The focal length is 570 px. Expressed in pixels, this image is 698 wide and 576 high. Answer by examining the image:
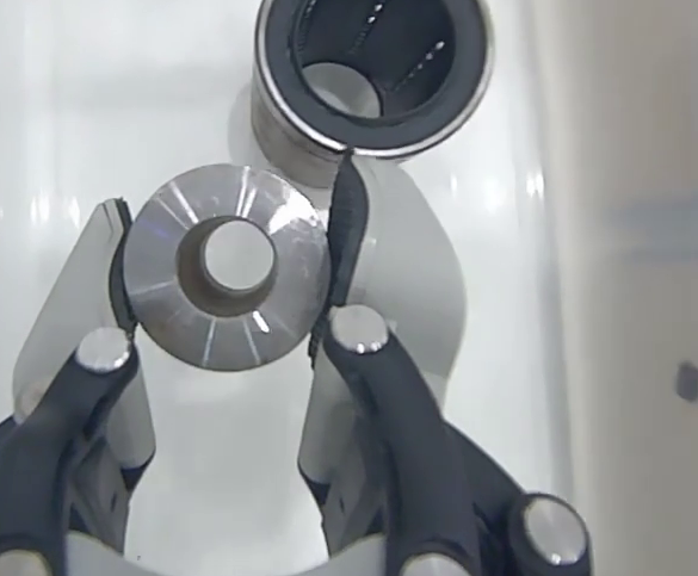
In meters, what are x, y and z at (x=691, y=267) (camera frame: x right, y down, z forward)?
(0.081, -0.005, 0.149)

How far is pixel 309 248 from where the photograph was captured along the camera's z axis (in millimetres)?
111

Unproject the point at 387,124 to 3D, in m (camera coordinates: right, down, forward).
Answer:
(0.007, -0.034, 0.120)

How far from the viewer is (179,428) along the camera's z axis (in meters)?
0.187

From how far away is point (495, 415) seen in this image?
0.668 feet

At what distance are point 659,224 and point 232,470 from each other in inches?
5.69

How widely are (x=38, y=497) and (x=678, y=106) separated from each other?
0.514ft

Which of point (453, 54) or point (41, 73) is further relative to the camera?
point (41, 73)

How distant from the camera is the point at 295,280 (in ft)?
0.361

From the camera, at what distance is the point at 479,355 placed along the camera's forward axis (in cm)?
20.1

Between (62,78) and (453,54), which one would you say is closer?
(453,54)

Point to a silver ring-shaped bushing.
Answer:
[232,268]

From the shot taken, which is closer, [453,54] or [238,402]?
[453,54]

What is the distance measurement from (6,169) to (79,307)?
10.9cm

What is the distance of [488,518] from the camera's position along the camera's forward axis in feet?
0.265

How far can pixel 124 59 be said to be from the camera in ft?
0.570

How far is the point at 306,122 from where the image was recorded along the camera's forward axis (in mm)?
116

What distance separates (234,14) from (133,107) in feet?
0.154
